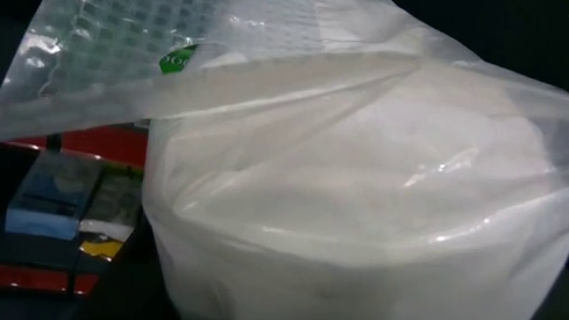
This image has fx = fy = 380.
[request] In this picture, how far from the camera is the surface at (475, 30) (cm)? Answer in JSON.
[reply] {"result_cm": 64.7}
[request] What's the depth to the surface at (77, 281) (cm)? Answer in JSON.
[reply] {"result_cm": 69.8}
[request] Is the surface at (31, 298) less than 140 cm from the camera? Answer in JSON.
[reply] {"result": true}
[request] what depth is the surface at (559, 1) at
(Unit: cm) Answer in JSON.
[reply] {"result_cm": 60.8}
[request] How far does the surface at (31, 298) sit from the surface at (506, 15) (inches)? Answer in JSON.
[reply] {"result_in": 37.9}
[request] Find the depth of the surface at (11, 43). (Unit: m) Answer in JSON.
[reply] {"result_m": 0.440}
